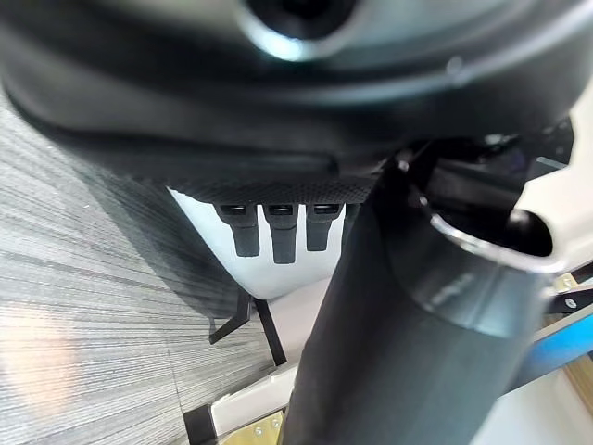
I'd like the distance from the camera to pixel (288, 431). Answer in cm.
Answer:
From the viewpoint of this photo, pixel (288, 431) is 10.1 centimeters away.
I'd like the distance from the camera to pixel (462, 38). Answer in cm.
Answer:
From the viewpoint of this photo, pixel (462, 38) is 4.1 centimeters away.
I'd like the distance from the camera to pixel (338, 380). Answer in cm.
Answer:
From the viewpoint of this photo, pixel (338, 380) is 7.9 centimeters away.
